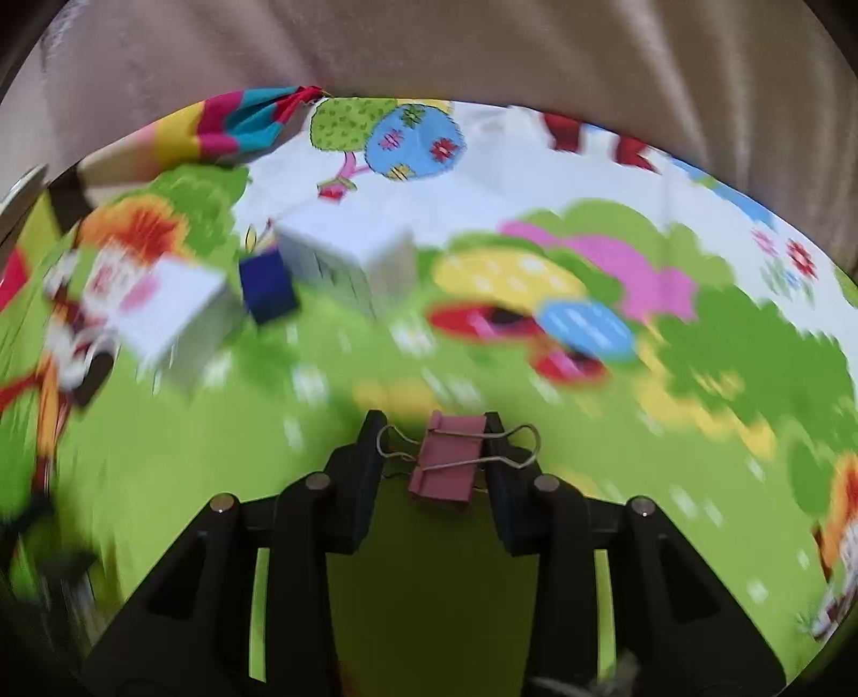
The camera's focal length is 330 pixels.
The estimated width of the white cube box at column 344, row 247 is 0.049 m.
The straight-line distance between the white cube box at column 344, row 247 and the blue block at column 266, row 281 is 0.054 m.
